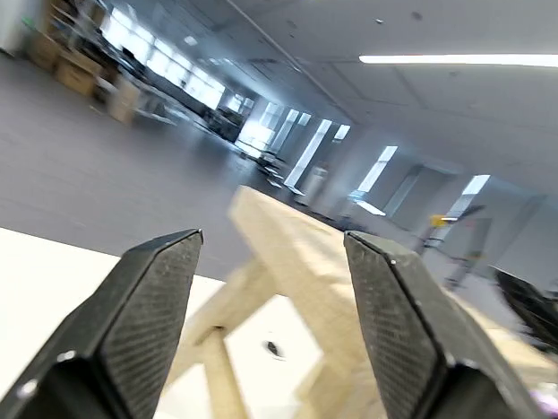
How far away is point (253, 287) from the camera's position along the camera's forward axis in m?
0.188

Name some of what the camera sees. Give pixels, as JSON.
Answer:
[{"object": "stool", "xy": [288, 266]}]

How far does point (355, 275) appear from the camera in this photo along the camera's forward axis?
0.296ft

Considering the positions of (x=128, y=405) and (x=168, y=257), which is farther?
(x=168, y=257)

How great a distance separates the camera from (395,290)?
62 mm

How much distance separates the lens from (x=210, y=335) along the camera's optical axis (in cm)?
20.7

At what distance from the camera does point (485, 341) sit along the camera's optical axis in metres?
0.052

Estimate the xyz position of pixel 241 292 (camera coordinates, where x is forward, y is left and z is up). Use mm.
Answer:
(187, 27, -59)

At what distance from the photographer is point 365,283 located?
3.15 inches

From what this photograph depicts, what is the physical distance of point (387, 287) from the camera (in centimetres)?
6.5

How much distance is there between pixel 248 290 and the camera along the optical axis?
7.40 inches

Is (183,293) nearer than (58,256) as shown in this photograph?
Yes

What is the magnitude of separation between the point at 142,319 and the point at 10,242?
0.397 m

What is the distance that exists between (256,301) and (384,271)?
0.142 m

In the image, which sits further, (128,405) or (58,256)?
(58,256)

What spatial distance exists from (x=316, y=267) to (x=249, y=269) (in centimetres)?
7.2

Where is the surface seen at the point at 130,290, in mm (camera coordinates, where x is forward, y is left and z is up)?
(59, 33, -18)

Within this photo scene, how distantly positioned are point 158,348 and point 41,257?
0.375 metres
